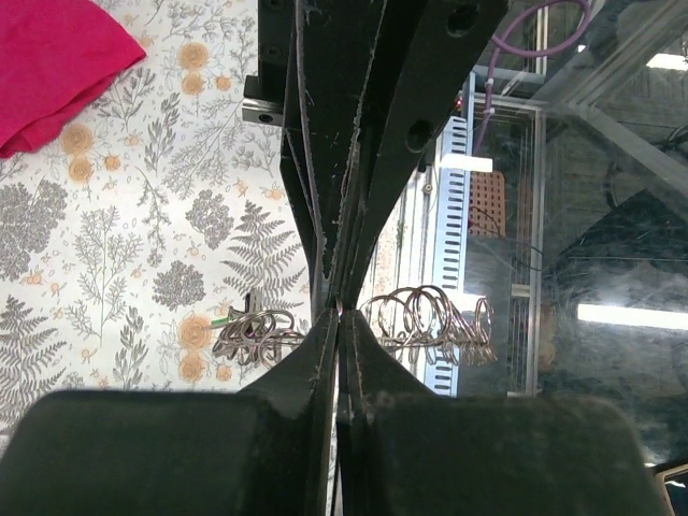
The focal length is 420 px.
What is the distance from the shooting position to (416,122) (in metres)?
0.123

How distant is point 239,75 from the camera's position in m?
0.545

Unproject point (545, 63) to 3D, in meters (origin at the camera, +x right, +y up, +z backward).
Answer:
(0.277, 0.279, -0.576)

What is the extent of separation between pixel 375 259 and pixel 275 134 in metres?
0.205

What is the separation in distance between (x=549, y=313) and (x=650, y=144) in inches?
11.11

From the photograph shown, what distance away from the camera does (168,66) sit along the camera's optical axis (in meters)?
0.541

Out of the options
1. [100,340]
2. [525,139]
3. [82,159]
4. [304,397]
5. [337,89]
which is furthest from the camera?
[525,139]

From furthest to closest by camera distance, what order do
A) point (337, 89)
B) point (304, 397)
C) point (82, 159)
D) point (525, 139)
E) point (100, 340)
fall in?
point (525, 139) > point (82, 159) > point (100, 340) > point (337, 89) > point (304, 397)

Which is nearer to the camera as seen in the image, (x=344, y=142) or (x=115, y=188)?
(x=344, y=142)

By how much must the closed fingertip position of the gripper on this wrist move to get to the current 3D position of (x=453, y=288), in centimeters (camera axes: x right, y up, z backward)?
(13.5, -1.2, -36.6)

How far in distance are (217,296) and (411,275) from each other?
23.5cm

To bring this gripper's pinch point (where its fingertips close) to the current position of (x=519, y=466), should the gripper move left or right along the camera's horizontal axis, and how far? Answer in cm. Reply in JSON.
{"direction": "right", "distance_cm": 1.6}

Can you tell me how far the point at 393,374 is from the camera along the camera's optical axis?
0.282ft

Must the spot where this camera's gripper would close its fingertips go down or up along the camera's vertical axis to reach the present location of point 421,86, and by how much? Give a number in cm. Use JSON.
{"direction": "up", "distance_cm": 6.7}

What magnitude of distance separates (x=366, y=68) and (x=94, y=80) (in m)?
0.544

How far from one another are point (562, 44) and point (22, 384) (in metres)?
0.816

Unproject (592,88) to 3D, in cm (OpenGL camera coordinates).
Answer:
(34.2, 24.4, -57.4)

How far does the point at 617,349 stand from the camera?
20.28 inches

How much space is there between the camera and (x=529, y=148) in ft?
1.815

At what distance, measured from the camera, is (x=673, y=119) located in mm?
573

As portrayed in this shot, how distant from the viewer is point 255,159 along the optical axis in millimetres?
528

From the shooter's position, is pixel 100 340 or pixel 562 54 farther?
pixel 562 54

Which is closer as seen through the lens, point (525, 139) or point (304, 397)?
point (304, 397)

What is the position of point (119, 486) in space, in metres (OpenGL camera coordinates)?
(-0.016, -0.016, -0.029)

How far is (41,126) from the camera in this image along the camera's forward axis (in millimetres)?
504

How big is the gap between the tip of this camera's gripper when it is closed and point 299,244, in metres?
0.371

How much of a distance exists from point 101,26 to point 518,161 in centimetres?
56.5
